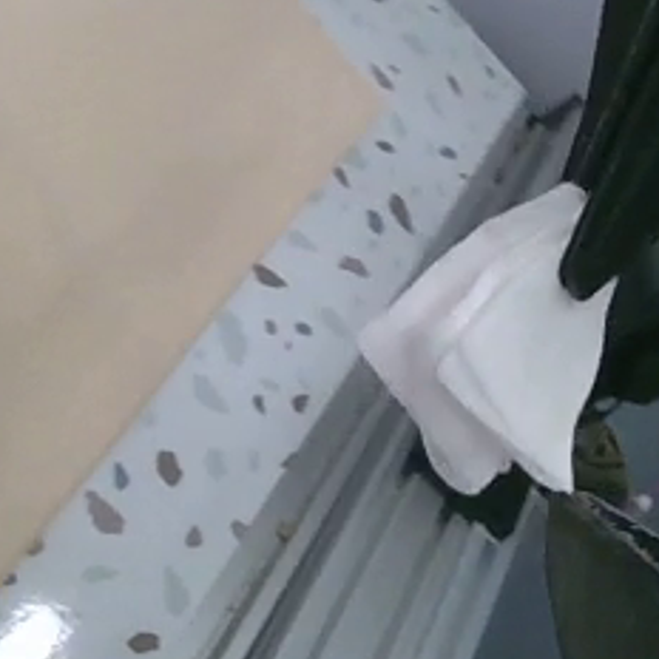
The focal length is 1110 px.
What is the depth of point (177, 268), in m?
0.515
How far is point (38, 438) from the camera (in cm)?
43.1
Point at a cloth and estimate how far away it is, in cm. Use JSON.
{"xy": [487, 350], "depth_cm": 25.6}
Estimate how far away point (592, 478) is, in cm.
63.7
